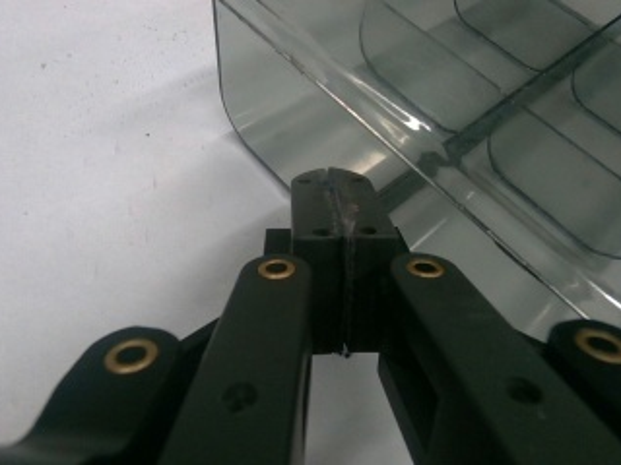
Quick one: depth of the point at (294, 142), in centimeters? roughly 13.4 centimeters
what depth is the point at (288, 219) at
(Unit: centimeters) roughly 12.5 centimeters
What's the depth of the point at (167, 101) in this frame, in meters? roughly 0.141 meters
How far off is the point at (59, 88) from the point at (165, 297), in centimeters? roughly 8.4 centimeters
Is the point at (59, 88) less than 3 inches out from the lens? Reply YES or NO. NO
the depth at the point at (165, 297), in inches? roughly 4.2 inches
